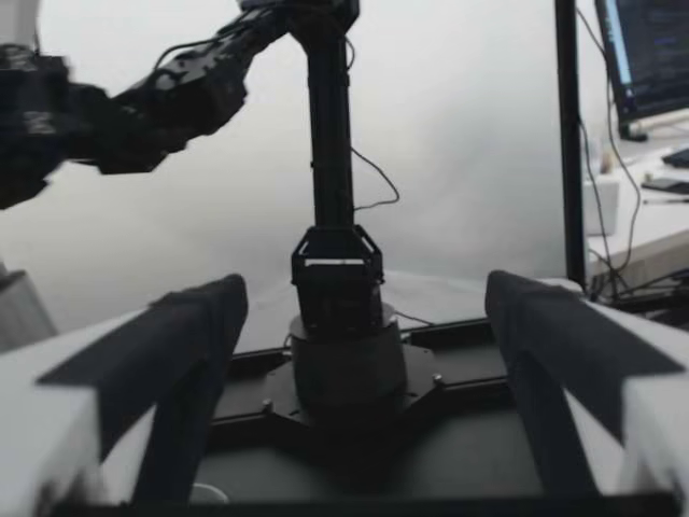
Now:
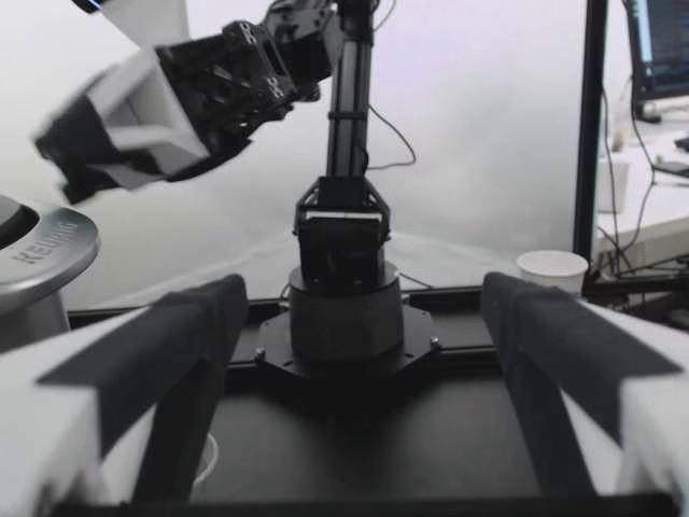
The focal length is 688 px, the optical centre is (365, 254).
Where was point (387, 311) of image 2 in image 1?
[387, 353]
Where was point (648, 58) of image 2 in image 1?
[627, 80]
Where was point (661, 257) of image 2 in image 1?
[656, 276]
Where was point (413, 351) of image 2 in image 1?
[417, 390]
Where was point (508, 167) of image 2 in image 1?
[496, 200]
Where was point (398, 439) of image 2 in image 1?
[408, 480]
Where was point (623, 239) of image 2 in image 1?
[617, 260]
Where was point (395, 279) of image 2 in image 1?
[393, 320]
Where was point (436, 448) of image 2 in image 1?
[446, 486]
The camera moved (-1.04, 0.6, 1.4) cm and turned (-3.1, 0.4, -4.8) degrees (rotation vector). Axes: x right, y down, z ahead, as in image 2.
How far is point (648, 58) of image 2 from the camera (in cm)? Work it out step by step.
Match in image 1: (627, 80)
Lens distortion: small
With the camera's turn undone = (627, 80) rotated by (3.1, -0.4, 4.8) degrees = (641, 63)
Parallax in x = 641 - 648 = -7 px, too small to triangulate
Depth by eye ≈ 141.3 cm
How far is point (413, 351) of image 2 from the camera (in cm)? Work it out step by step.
Match in image 1: (417, 390)
Lens distortion: small
With the camera's turn undone = (417, 390) rotated by (3.1, -0.4, 4.8) degrees = (402, 355)
Parallax in x = 402 - 413 = -11 px
Pixels from centre = 402 - 365 = 37 px
Depth = (focal length × move right - pixels from centre × move ahead) / parallax = (688 × (-1.04) - 37 × 1.4) / (-11) = (-715.52 - 51.8) / (-11) = -767.32 / (-11) = 69.8 cm
